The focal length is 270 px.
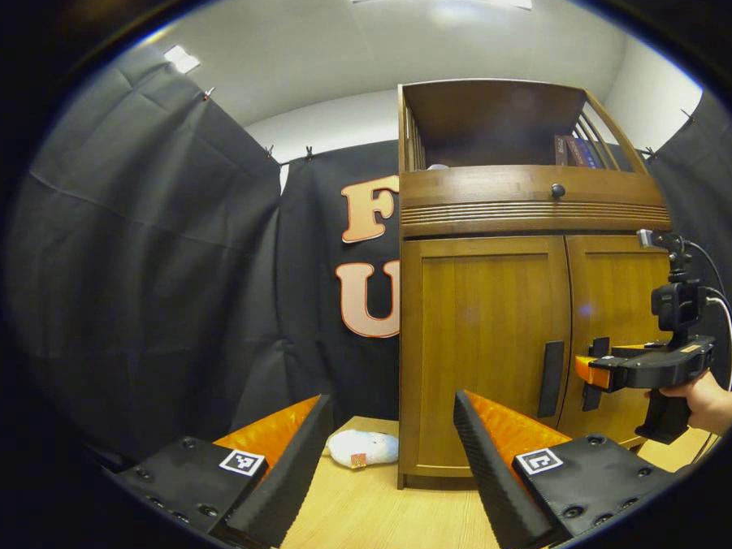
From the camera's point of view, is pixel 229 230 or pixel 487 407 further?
pixel 229 230

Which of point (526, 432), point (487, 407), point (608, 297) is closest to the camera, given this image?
point (526, 432)

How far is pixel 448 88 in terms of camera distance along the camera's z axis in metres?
0.576

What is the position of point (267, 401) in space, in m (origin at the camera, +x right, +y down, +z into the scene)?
(-0.406, 0.569, 0.873)

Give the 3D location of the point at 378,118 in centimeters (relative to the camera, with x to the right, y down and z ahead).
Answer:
(4.9, -109.1, 132.9)

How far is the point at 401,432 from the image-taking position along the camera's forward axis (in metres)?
0.384

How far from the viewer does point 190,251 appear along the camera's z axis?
694 millimetres

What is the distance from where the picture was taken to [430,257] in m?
0.415

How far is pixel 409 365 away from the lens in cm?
39.6

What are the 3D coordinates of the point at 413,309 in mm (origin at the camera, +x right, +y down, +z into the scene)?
(77, 65, 409)

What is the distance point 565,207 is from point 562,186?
4.4cm

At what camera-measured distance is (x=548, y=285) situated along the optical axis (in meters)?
0.340

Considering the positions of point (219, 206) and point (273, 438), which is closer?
point (273, 438)

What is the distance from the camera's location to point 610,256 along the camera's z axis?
295 mm

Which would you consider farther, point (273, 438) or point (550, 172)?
point (550, 172)

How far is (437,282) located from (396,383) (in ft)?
2.254

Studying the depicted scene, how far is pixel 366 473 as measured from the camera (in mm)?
454

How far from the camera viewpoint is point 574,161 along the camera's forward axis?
49.6 centimetres

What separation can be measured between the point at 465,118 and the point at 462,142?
13.6cm

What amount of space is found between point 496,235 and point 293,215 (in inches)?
38.59

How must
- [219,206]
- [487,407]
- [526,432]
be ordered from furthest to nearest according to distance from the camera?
[219,206]
[487,407]
[526,432]

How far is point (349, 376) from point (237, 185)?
995 millimetres

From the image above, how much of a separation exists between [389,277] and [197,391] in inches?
33.18
